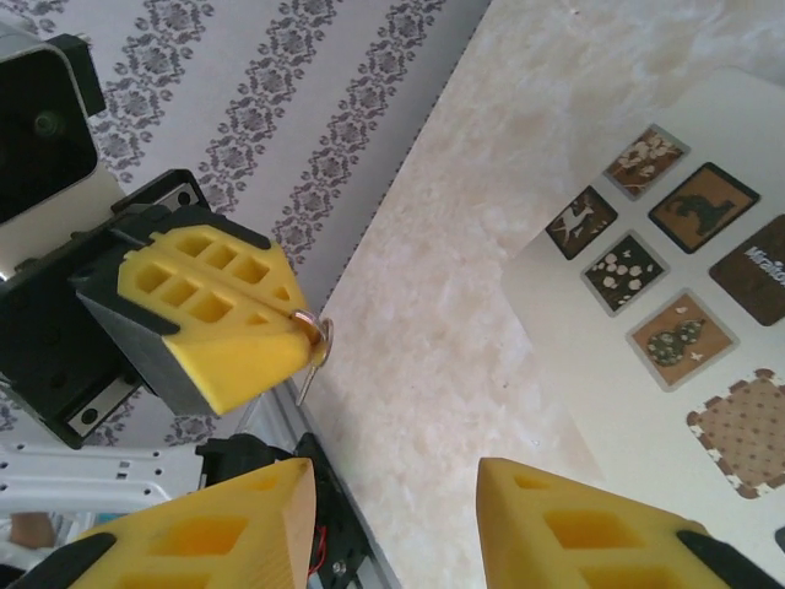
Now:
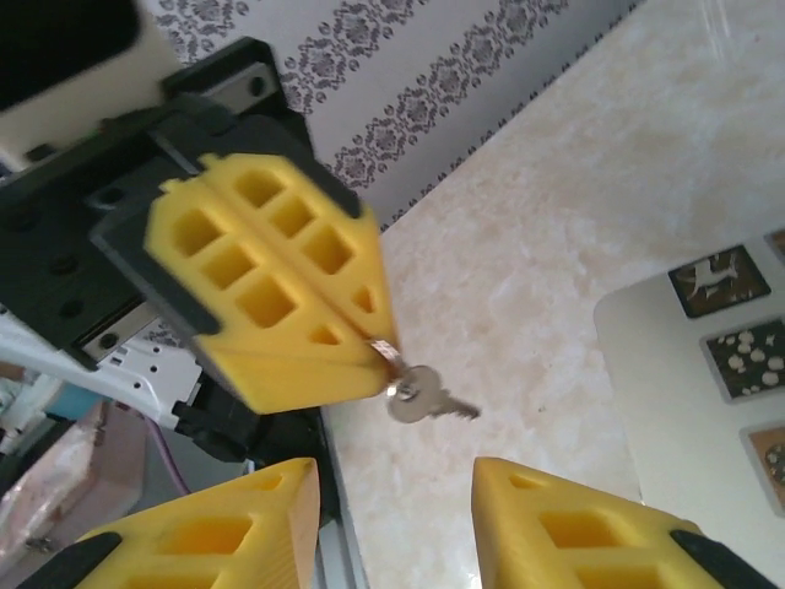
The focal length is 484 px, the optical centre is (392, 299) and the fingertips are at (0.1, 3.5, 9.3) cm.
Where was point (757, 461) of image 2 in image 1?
[643, 355]
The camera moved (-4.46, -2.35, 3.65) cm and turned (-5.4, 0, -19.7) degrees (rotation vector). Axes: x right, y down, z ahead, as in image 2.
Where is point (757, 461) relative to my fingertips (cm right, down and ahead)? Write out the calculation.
Same point in image 1: (643, 355)
Lens distortion: small
With the camera's turn undone = (643, 355) rotated by (5.4, 0, 19.7) degrees = (614, 390)
Parallax in x = 614 - 757 = -143 px
Pixels from centre = 614 - 392 = 222 px
Depth = (focal length * move right - pixels from centre * move ahead) / parallax = (484 * (-4.46) - 222 * 3.65) / (-143) = (-2158.64 - 810.3) / (-143) = -2968.94 / (-143) = 20.8 cm
Right of the camera ~ 15.9 cm
Down from the camera ~ 7.1 cm
Offset = (right, down, depth) - fingertips = (15.9, 7.1, 20.8) - (0.1, 3.5, 9.3) = (15.8, 3.6, 11.5) cm
Between the fingers? no
